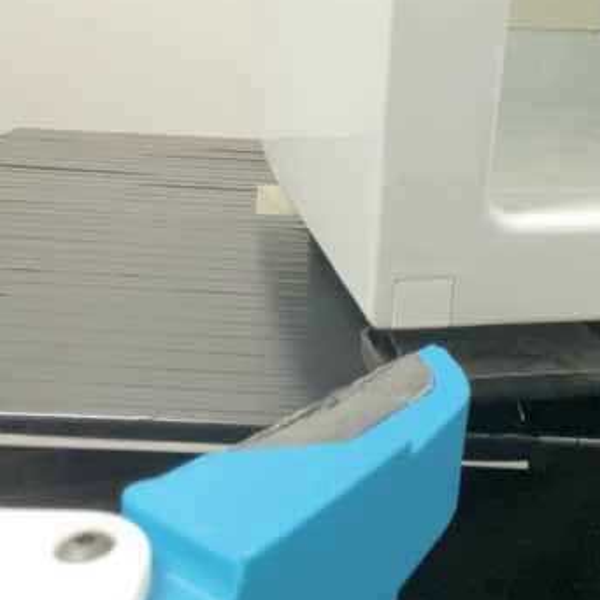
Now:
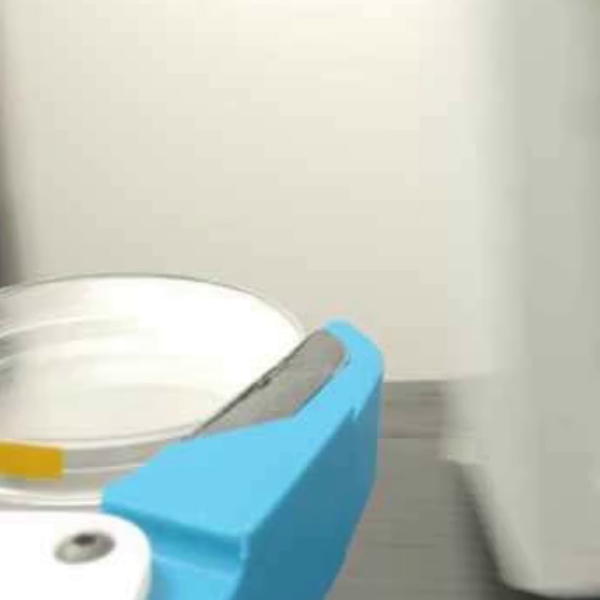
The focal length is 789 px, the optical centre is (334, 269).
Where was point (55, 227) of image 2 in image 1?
out of view
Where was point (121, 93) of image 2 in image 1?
out of view
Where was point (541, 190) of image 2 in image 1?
out of view
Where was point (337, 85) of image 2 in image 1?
out of view
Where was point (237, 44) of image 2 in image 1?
out of view
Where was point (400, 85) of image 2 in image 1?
out of view
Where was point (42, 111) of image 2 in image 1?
out of view
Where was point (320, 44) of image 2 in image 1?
out of view
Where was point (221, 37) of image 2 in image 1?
out of view
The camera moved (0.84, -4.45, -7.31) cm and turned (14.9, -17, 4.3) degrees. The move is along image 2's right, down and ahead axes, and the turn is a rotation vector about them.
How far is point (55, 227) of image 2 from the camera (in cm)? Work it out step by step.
Same point in image 1: out of view, so can't triangulate
Depth ≈ 122.2 cm
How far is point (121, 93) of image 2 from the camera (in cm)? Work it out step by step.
Same point in image 1: out of view, so can't triangulate
Depth ≈ 116.5 cm
